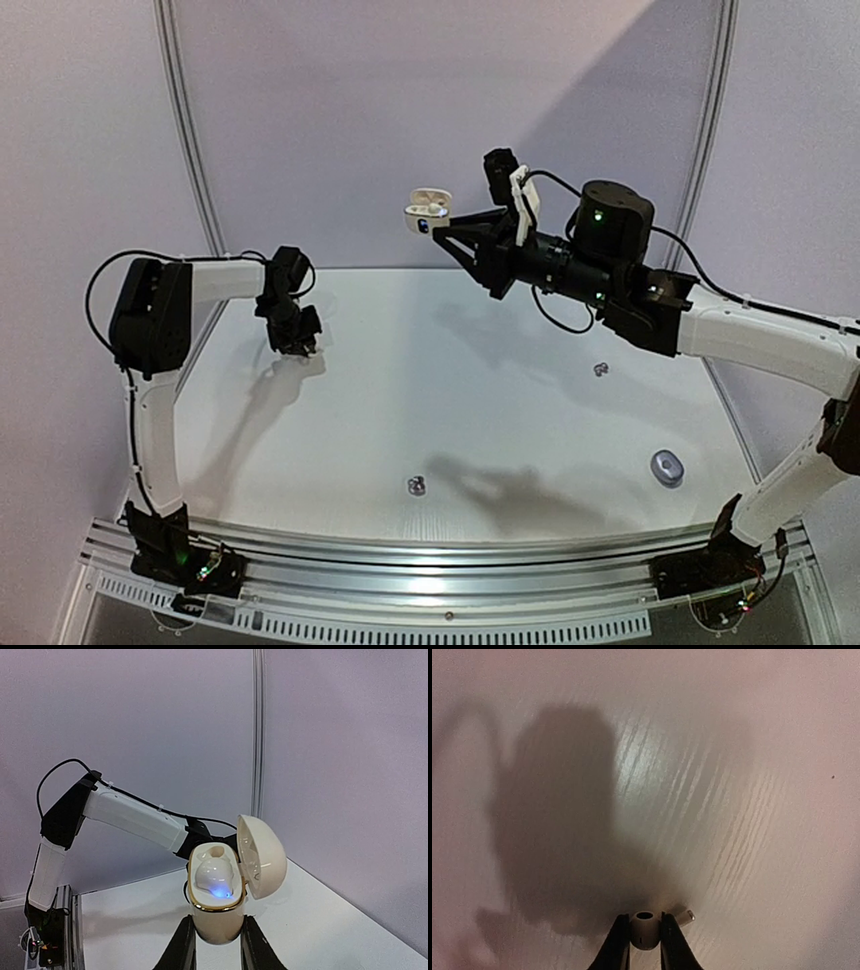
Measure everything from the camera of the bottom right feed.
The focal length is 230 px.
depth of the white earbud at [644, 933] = 0.082 m.
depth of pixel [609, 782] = 0.085 m.
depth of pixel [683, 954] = 0.063 m.
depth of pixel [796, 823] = 0.107 m.
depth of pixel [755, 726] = 0.092 m.
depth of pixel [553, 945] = 0.093 m.
